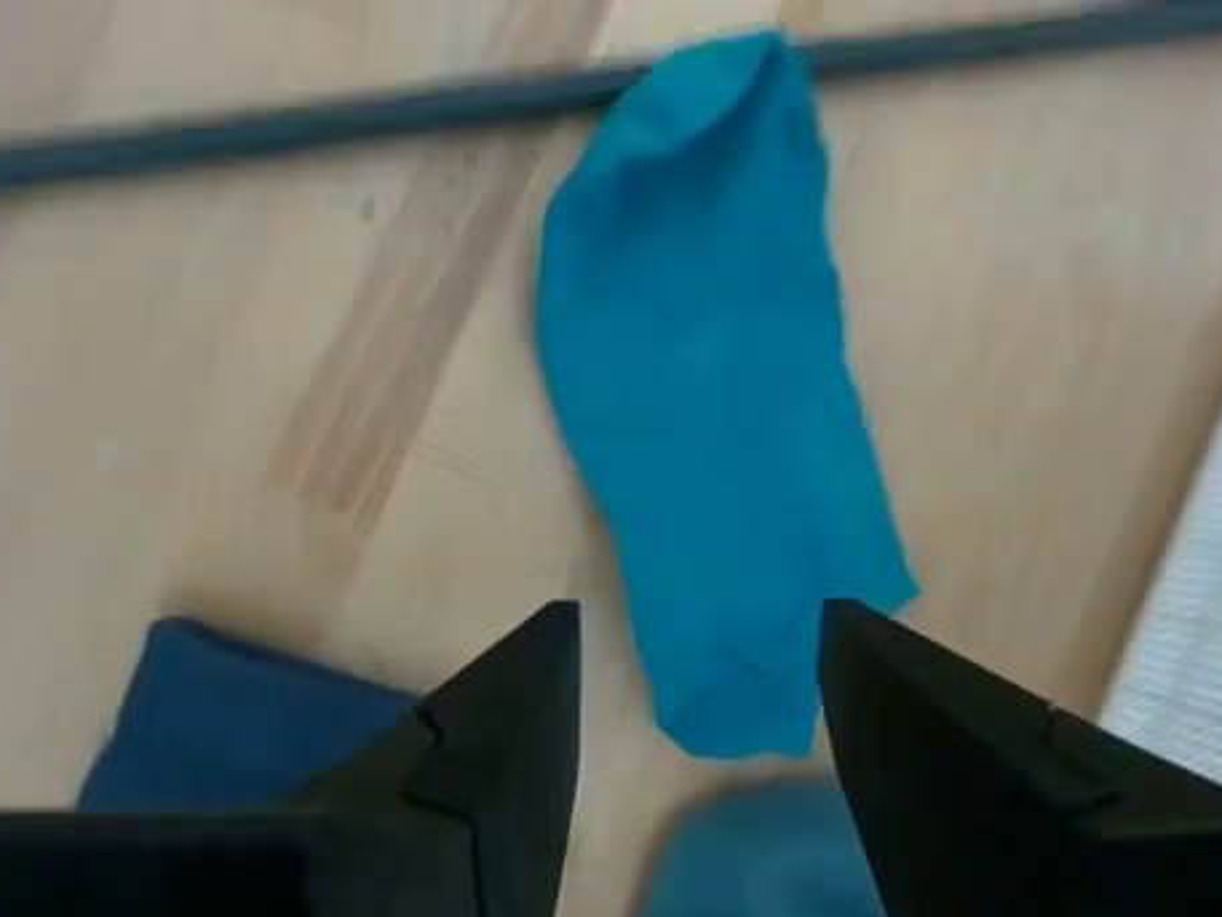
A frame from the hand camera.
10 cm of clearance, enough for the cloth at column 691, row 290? yes
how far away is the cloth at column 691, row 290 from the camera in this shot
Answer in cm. Maybe 21 cm.
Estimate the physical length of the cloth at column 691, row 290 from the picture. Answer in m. around 0.17 m
